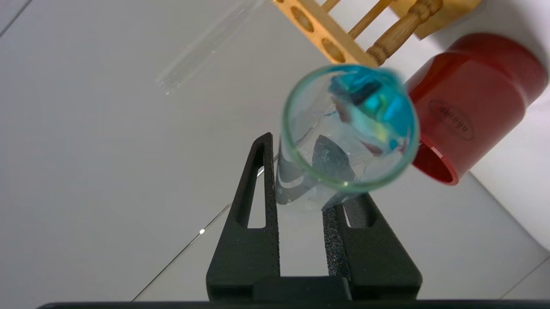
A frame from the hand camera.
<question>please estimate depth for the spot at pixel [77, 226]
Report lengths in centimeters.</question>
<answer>About 42.5 cm.</answer>
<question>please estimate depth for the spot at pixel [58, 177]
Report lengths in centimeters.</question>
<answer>Somewhere near 41.5 cm.</answer>
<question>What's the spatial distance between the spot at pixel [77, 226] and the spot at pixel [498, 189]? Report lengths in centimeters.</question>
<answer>Close to 62.4 cm.</answer>
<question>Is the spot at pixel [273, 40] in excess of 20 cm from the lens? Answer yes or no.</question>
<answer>Yes.</answer>
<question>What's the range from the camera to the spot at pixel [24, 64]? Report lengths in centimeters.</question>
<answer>It's roughly 39.2 cm from the lens.</answer>
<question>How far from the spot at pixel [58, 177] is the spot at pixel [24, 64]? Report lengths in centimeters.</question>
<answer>I'd say 16.8 cm.</answer>
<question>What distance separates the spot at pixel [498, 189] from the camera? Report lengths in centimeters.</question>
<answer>I'd say 38.5 cm.</answer>
